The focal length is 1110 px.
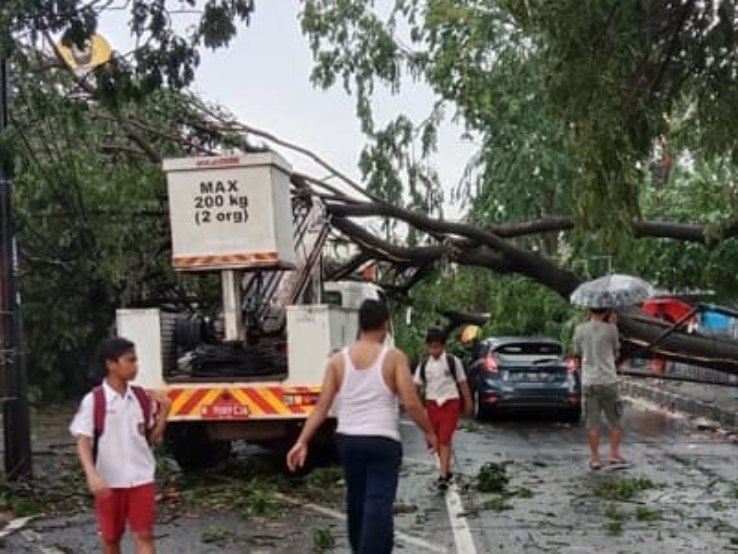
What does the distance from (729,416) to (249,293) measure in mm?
8416

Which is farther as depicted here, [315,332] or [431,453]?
[431,453]

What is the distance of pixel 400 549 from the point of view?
301 inches

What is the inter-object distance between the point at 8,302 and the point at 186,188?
78.5 inches

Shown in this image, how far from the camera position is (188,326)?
11868 millimetres

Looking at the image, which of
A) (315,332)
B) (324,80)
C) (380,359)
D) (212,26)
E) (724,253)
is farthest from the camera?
(324,80)

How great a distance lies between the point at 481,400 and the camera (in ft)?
56.4

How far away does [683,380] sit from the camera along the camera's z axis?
1898 centimetres

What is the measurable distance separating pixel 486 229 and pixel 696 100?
9549mm

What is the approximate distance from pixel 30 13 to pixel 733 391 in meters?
16.4

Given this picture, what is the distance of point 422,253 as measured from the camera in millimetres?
17492

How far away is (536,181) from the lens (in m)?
24.3

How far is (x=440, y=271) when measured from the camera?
1857 centimetres

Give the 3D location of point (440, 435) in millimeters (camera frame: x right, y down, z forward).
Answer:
(715, 1575, 10958)

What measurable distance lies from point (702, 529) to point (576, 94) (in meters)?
3.39

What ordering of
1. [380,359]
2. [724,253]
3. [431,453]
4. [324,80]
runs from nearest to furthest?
[380,359]
[431,453]
[724,253]
[324,80]

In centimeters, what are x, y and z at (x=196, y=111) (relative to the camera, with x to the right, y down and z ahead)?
(-254, -245, 1663)

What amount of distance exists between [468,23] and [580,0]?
63.2 feet

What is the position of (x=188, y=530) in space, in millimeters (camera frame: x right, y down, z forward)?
(-1412, 1998, 8804)

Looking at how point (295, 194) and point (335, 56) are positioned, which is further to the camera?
point (335, 56)

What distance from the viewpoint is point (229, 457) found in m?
12.5

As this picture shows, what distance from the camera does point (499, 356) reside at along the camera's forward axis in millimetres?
17441

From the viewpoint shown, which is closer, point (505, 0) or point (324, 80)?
point (505, 0)
